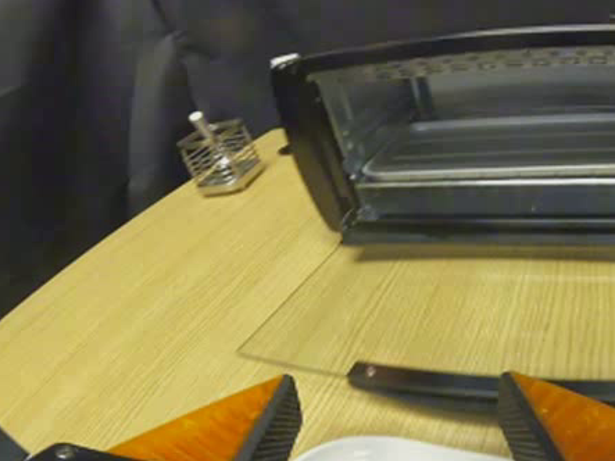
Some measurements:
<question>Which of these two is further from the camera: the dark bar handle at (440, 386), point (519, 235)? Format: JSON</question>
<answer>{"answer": "point (519, 235)"}</answer>
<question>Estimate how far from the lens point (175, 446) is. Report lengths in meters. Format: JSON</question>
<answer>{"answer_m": 0.099}</answer>
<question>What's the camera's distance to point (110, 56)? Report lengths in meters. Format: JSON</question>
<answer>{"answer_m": 0.916}</answer>
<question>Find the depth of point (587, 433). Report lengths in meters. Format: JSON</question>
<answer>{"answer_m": 0.082}</answer>
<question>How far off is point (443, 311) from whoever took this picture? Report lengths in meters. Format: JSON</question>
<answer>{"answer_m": 0.282}</answer>
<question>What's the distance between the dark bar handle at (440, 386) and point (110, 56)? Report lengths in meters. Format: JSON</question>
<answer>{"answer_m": 1.051}</answer>
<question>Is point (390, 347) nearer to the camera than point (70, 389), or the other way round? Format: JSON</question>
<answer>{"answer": "point (390, 347)"}</answer>
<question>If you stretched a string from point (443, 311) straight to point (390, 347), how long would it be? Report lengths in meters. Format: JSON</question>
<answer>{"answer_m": 0.046}</answer>
